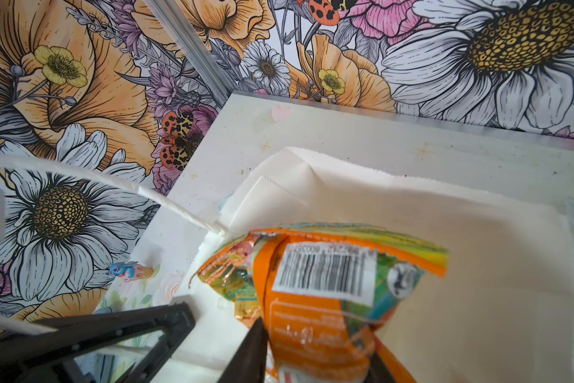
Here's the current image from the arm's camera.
Question: Locate the orange snack packet with one point.
Answer: (312, 322)

